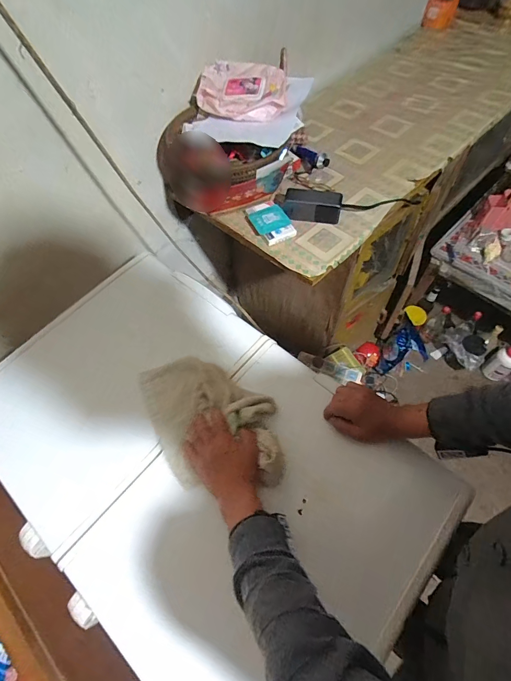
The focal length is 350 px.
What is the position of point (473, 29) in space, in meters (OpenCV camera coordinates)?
(0.808, -1.153, 1.280)

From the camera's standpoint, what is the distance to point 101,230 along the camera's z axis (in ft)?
2.771

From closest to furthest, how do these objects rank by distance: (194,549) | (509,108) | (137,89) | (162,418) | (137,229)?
(194,549) → (162,418) → (137,89) → (137,229) → (509,108)

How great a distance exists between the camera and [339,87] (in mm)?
1086

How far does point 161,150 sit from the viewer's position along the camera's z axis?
78.7 cm

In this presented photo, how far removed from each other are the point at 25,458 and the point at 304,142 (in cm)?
99.2

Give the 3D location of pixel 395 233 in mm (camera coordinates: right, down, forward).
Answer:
(433, -330, 1066)

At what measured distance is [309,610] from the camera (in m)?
0.342

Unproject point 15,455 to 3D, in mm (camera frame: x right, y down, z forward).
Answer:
(-428, 205, 615)

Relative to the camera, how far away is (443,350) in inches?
63.46

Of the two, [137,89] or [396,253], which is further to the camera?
[396,253]

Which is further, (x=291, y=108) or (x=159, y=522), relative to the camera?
(x=291, y=108)

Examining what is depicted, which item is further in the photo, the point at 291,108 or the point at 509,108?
the point at 509,108

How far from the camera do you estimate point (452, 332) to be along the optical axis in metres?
1.580

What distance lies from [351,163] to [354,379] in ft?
2.206

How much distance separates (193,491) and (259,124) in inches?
30.03

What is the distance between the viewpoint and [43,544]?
0.560 meters

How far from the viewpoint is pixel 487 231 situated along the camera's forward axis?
51.07 inches

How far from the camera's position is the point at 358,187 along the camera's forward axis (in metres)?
0.869

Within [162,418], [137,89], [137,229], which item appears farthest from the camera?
[137,229]

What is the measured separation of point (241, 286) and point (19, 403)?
91.4cm

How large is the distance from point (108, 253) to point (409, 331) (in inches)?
46.45

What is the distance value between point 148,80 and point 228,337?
1.897ft
